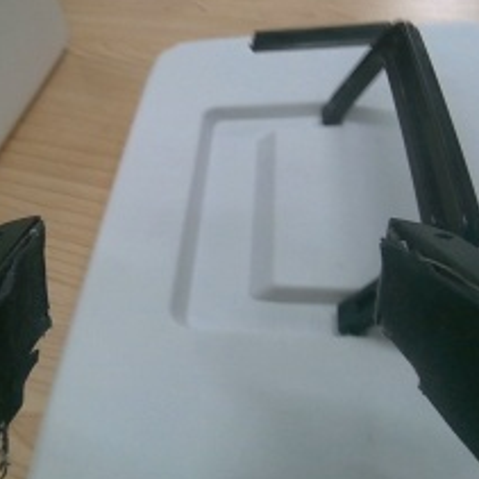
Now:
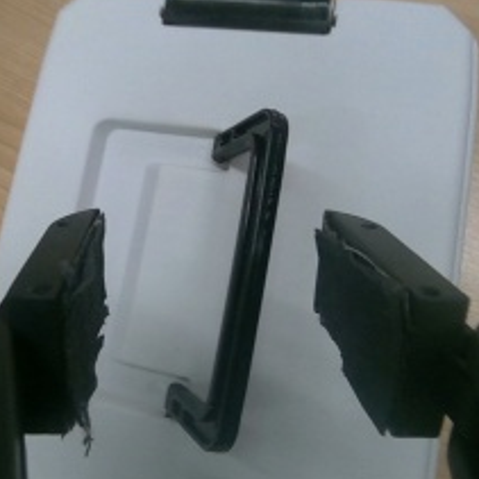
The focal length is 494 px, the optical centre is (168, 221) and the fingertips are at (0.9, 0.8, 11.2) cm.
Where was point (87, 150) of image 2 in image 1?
[199, 130]
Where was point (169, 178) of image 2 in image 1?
[285, 140]
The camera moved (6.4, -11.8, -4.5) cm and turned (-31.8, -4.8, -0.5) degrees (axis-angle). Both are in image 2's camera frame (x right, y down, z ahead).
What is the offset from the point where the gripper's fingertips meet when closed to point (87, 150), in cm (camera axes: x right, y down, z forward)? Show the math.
In image 1: (199, 130)
Lens distortion: small
Corrected for the turn = (199, 130) rotated by (31.8, 4.8, 0.5) degrees = (262, -230)
Parallax in y = -230 - 150 = -380 px
Pixels from centre = -230 - 221 = -451 px
Depth = (focal length * move down - pixels from centre * move ahead) / parallax = (494 * (-11.8) - (-451) * (-4.5)) / (-380) = (-5829.2 - 2029.5) / (-380) = -7858.7 / (-380) = 20.7 cm
Right of the camera = (x - centre x) * depth / focal length = (87 - 168) * 20.7 / 494 = -3.4 cm
Down from the camera = (y - centre y) * depth / focal length = (150 - 221) * 20.7 / 494 = -3.0 cm
From the fingertips = (right, down, depth) - fingertips = (-3.4, -3.0, 20.7) - (0.9, 0.8, 11.2) = (-4.3, -3.8, 9.5) cm
Would closing now pinch that exact spot? no
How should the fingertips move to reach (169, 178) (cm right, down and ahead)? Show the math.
In image 1: (285, 140)
Lens distortion: small
Corrected for the turn = (285, 140) rotated by (31.8, 4.8, 0.5) degrees = (378, -217)
Parallax in y = -217 - 178 = -395 px
Pixels from centre = -217 - 221 = -438 px
Depth = (focal length * move down - pixels from centre * move ahead) / parallax = (494 * (-11.8) - (-438) * (-4.5)) / (-395) = (-5829.2 - 1971) / (-395) = -7800.2 / (-395) = 19.7 cm
Right of the camera = (x - centre x) * depth / focal length = (169 - 168) * 19.7 / 494 = 0.0 cm
Down from the camera = (y - centre y) * depth / focal length = (178 - 221) * 19.7 / 494 = -1.7 cm
From the fingertips = (right, down, depth) - fingertips = (0.0, -1.7, 19.7) - (0.9, 0.8, 11.2) = (-0.9, -2.5, 8.5) cm
Would closing now pinch that exact spot? no
